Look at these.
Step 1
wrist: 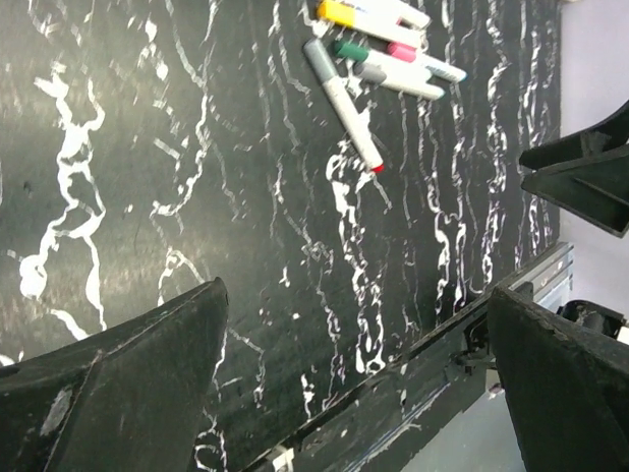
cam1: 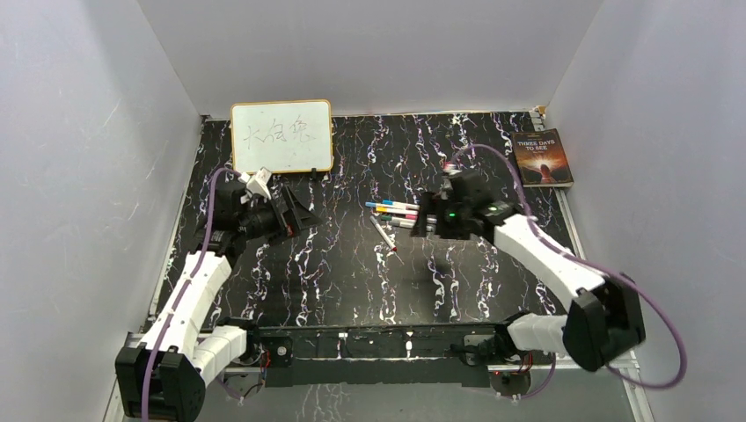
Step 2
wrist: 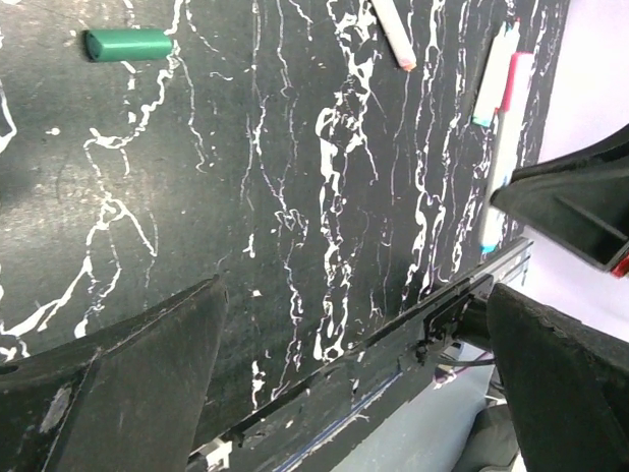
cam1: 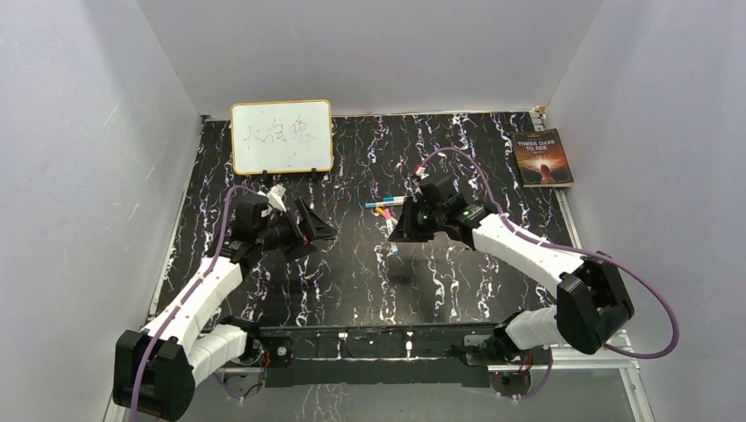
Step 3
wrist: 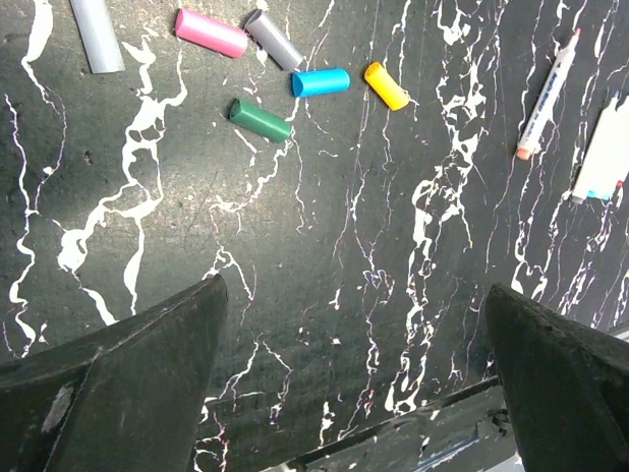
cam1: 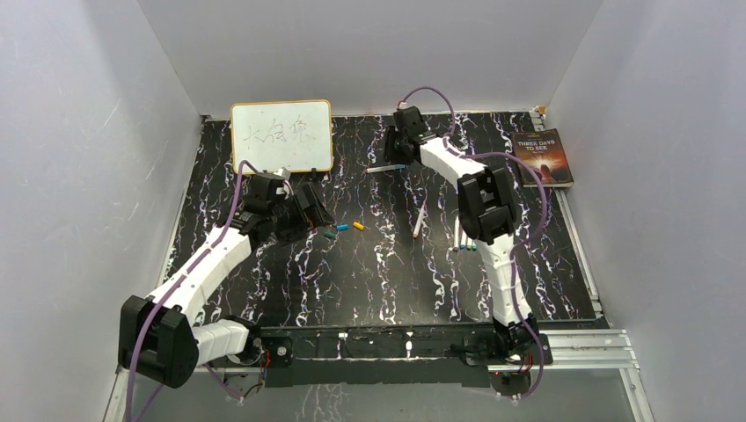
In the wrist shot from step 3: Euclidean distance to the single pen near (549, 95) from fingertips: 296 mm
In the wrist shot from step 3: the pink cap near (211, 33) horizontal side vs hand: Left
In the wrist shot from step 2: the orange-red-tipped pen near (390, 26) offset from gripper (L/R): Right 23 mm
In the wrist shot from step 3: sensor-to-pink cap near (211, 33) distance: 198 mm
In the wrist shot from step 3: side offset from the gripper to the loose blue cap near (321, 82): Left 20 mm
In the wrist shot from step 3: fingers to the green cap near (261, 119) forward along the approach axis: 106 mm
